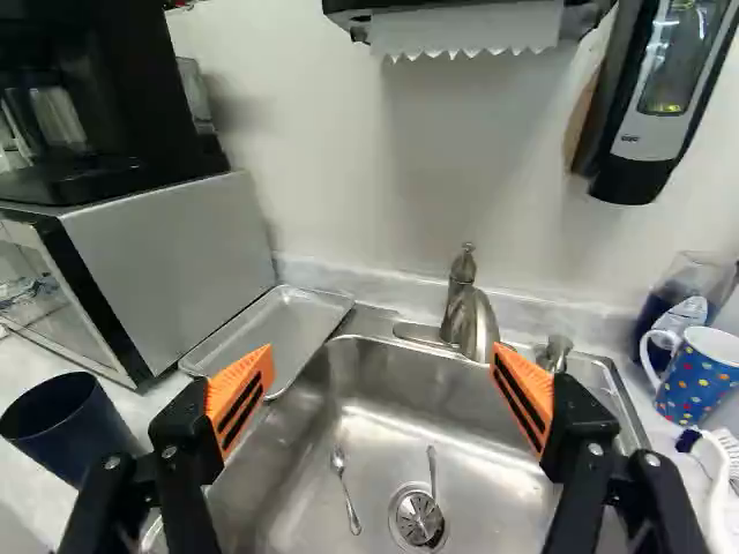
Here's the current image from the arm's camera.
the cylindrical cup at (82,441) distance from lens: 10.9 in.
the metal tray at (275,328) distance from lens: 24.7 in.
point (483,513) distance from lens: 19.3 in.
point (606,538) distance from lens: 13.3 in.
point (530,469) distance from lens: 20.9 in.
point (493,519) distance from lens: 18.9 in.
